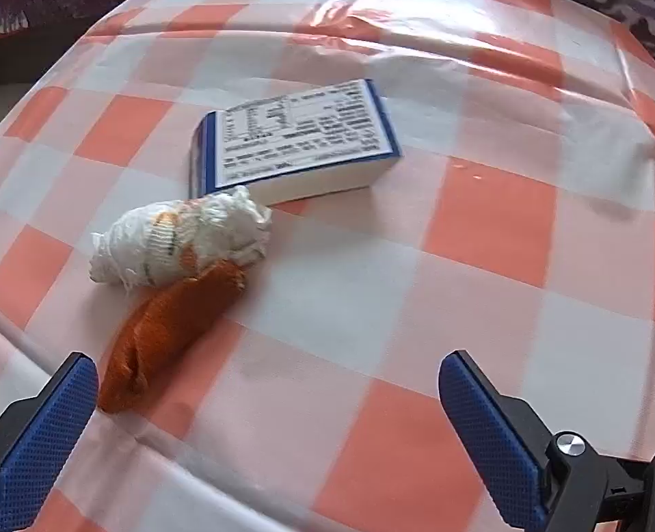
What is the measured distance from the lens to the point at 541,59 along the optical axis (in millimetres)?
213

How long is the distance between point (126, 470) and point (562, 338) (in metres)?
0.19

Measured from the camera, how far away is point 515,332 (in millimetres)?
157

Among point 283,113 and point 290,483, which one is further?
point 283,113

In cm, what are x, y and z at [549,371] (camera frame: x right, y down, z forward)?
(8.9, 4.2, 14.7)

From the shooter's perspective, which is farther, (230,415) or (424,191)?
(424,191)

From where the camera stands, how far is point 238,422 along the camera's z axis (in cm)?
15.5

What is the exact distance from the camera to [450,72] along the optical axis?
0.21 meters

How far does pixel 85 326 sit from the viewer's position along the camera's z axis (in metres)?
0.18

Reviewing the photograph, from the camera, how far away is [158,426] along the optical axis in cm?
15.7

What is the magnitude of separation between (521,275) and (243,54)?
21.2cm

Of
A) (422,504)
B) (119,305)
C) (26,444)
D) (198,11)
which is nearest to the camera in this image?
(26,444)

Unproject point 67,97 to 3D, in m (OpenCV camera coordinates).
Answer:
(-0.203, -0.133, 0.268)

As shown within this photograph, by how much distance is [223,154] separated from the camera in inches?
7.61

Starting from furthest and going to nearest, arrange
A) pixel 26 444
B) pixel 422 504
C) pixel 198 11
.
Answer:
pixel 198 11 > pixel 422 504 > pixel 26 444

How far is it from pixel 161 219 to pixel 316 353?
0.09 metres

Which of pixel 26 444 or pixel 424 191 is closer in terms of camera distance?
pixel 26 444

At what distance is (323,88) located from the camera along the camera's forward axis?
8.11 inches

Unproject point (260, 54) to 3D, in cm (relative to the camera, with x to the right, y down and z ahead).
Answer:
(-4.0, -13.5, 24.3)

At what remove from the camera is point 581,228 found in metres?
0.17

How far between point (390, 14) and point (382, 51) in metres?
0.05

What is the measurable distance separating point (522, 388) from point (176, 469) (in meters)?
0.14

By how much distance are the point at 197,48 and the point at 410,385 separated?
0.25 meters
